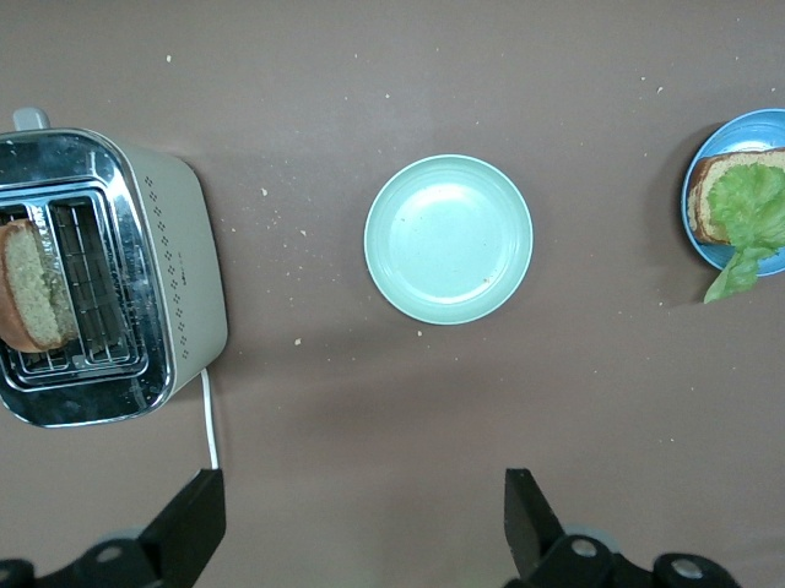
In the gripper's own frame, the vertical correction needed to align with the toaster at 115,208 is 11.6 cm up.
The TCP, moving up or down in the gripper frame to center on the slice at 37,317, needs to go 3.0 cm up.
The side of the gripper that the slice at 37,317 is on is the left.
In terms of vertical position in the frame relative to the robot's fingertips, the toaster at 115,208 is further up.
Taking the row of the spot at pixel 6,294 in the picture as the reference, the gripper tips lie below it.
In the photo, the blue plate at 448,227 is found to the right of the gripper.
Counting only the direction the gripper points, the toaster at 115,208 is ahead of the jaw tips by 22.6 cm.
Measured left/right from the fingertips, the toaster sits 21.6 cm left.
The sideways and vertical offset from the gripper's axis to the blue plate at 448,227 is 7.2 cm right and 11.3 cm up.
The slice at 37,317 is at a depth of 36.6 cm.
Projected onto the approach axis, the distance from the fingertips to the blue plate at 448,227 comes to 41.7 cm.
